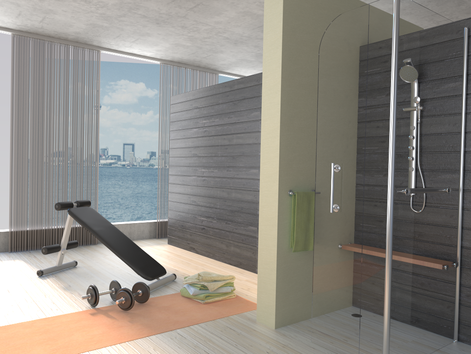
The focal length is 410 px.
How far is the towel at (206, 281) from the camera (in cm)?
357.9
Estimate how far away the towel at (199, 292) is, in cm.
358.6
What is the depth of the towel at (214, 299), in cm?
356.8
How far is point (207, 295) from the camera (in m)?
3.521
